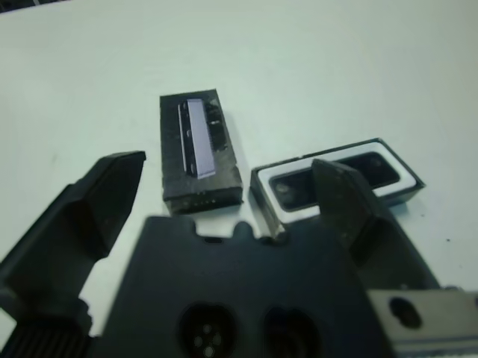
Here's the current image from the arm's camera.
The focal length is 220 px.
The width across the box at (202,177) works out to 57 mm.
The scene depth at the box at (202,177) is 164 mm.
